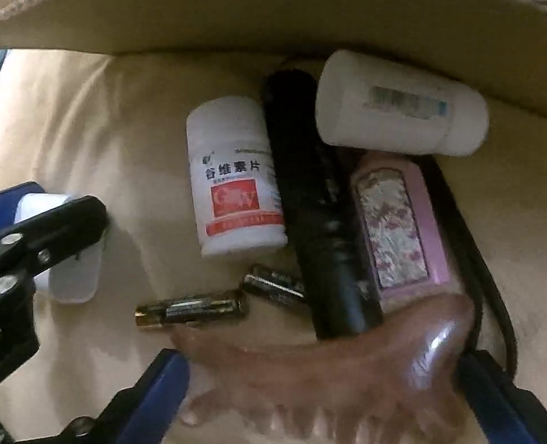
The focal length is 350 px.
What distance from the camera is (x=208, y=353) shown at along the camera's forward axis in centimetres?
11.1

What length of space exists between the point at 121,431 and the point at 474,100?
0.425 feet

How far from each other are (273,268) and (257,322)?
0.062ft

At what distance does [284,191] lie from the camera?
10.1 centimetres

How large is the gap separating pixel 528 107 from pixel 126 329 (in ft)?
0.555

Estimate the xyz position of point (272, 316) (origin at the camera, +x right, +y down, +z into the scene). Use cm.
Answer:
(-0.1, 3.1, 11.2)

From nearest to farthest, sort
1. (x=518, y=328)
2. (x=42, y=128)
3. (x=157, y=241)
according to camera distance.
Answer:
(x=518, y=328) → (x=157, y=241) → (x=42, y=128)

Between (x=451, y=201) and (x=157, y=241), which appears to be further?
(x=157, y=241)

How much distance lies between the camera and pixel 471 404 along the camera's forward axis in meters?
0.080

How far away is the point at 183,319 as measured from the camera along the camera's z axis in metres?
0.116

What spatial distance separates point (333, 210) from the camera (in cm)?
9.8

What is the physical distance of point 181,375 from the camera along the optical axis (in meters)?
0.104

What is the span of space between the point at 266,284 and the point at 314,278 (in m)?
0.019

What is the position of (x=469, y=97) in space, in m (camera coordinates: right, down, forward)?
(0.055, -0.038, 0.086)

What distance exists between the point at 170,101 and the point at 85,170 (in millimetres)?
52

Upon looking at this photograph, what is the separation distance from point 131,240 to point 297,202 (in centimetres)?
7.2

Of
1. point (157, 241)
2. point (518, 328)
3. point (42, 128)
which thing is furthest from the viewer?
point (42, 128)

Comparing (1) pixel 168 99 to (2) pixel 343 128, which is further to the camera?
(1) pixel 168 99

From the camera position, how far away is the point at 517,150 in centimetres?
9.3

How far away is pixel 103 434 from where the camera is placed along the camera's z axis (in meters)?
0.064

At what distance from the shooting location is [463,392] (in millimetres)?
87

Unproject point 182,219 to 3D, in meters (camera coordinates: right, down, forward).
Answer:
(-0.034, -0.001, 0.125)

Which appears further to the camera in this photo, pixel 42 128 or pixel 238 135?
pixel 42 128
